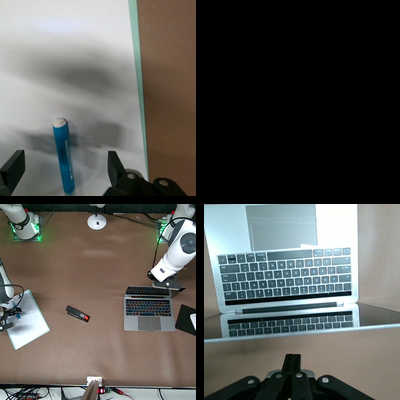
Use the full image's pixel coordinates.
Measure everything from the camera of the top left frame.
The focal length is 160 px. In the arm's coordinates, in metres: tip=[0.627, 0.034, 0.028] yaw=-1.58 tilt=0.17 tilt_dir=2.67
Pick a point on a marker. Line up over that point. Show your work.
Marker: at (63, 159)
Spot straight below the gripper: (69, 145)
Offset right in the picture ≈ -0.009 m
Offset up in the picture ≈ -0.017 m
Picture right, in the arm's axes = (cos(yaw), sin(yaw)) = (cos(-1.58), sin(-1.58)) = (-0.009, -1.000)
Picture up, in the arm's axes = (-sin(yaw), cos(yaw)) = (1.000, -0.009)
Move = offset right × picture right + offset up × picture up = -0.009 × (-0.009, -1.000) + (-0.017) × (1.000, -0.009) = (-0.017, 0.009) m
Goal = tip + move = (0.627, 0.034) + (-0.017, 0.009) = (0.610, 0.043) m
Length of the move = √((-0.017)² + 0.009²) = 0.019 m
Lined up already (within 0.02 m)? 0.019 < 0.02, so yes
